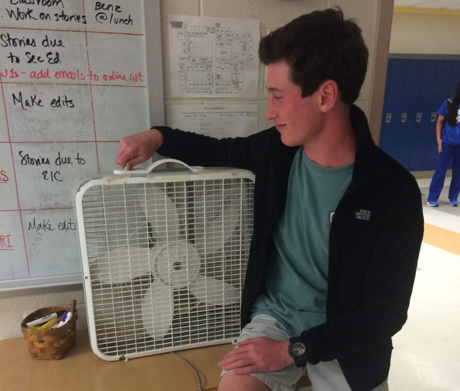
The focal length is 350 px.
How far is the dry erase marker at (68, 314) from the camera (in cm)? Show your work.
Edges: (76, 300), (58, 327)
Real size across the line of sight ≈ 10.5 cm
Apparent size = √((76 − 58)² + (327 − 300)²) = 32 px
Distance = focal length × real size / apparent size = 350 × 10.5 / 32 = 114.8 cm
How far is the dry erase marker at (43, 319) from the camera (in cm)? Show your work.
Edges: (26, 326), (63, 312)
Real size across the line of sight ≈ 12.6 cm
Apparent size = √((63 − 26)² + (326 − 312)²) = 40 px
Distance = focal length × real size / apparent size = 350 × 12.6 / 40 = 110.2 cm
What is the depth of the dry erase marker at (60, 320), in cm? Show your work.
Edges: (51, 328), (67, 311)
Real size across the line of sight ≈ 7.5 cm
Apparent size = √((67 − 51)² + (328 − 311)²) = 23 px
Distance = focal length × real size / apparent size = 350 × 7.5 / 23 = 114.1 cm
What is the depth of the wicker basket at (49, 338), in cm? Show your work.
Edges: (21, 331), (76, 331)
Real size across the line of sight ≈ 16.7 cm
Apparent size = 76 − 21 = 55 px
Distance = focal length × real size / apparent size = 350 × 16.7 / 55 = 106.3 cm
